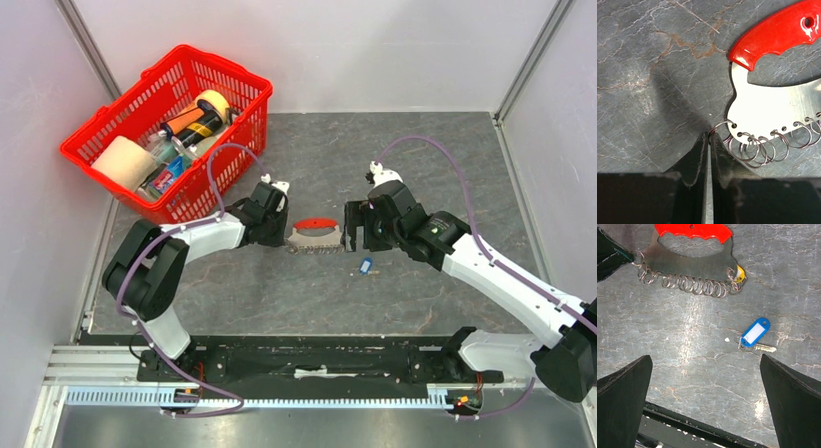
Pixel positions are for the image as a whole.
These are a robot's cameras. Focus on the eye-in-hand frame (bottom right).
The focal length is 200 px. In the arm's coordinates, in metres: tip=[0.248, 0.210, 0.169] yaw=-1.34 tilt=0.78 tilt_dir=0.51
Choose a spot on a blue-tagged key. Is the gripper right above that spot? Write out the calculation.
Blue-tagged key: at (755, 335)
Spot straight below the gripper: (734, 334)
Gap right in the picture ≈ 0.032 m
Gap up in the picture ≈ -0.001 m
Picture right, in the arm's axes = (cos(yaw), sin(yaw)) = (cos(-1.34), sin(-1.34)) = (0.229, -0.973)
Picture up, in the arm's axes = (-sin(yaw), cos(yaw)) = (0.973, 0.229)
Move = gap right · picture right + gap up · picture up = 0.032 · (0.229, -0.973) + (-0.001) · (0.973, 0.229) = (0.006, -0.031) m
Goal = tip + move = (0.248, 0.210) + (0.006, -0.031) = (0.254, 0.179) m
Length of the move = √(0.006² + (-0.031)²) = 0.032 m
Lined up (within 0.02 m)? 0.032 ≥ 0.02, so no
